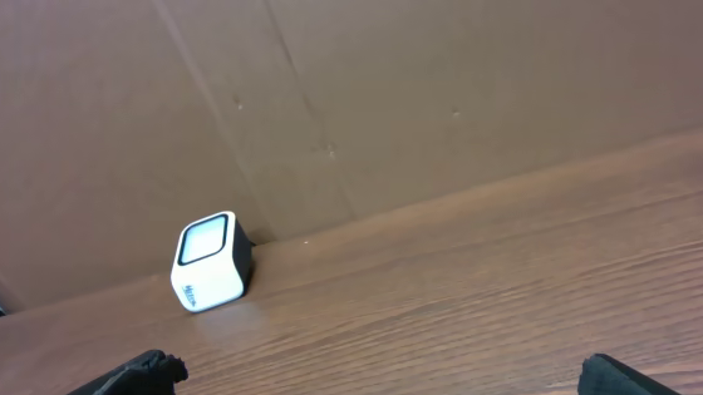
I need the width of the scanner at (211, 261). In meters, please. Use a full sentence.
The width across the scanner at (211, 261) works out to 0.116 m.
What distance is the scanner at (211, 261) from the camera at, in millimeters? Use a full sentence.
Along the camera's viewing axis, the scanner at (211, 261) is 540 mm out.
